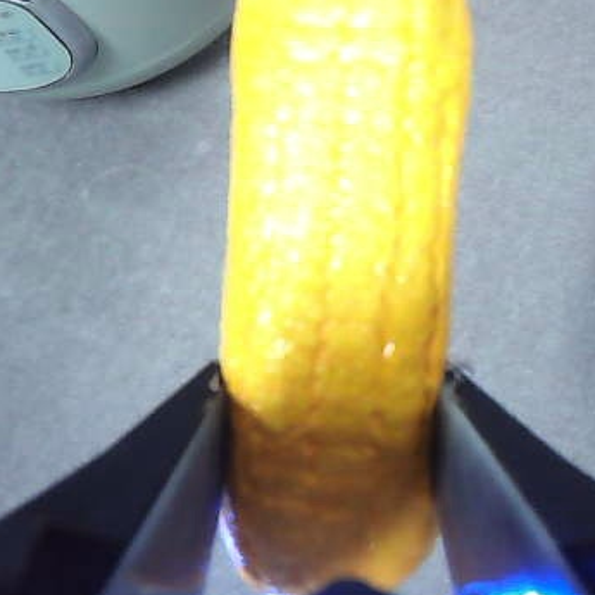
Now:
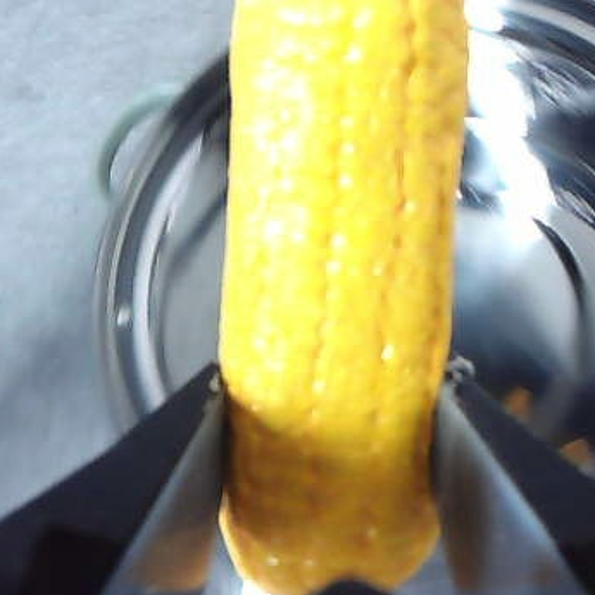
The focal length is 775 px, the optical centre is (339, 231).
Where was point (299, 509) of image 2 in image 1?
moved
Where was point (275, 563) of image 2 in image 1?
moved
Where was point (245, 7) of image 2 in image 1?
moved
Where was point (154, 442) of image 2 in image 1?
on the gripper
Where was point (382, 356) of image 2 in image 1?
moved
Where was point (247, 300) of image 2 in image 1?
moved
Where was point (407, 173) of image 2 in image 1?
moved
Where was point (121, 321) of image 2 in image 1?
out of view
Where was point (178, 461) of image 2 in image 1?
on the gripper
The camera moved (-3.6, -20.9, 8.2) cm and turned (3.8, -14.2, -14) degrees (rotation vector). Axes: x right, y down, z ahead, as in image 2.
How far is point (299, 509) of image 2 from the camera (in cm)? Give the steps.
Match in image 1: it moved, so can't triangulate
Depth: about 11.6 cm
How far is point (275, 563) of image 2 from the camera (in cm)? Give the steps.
Match in image 1: it moved, so can't triangulate
Depth: about 11.9 cm
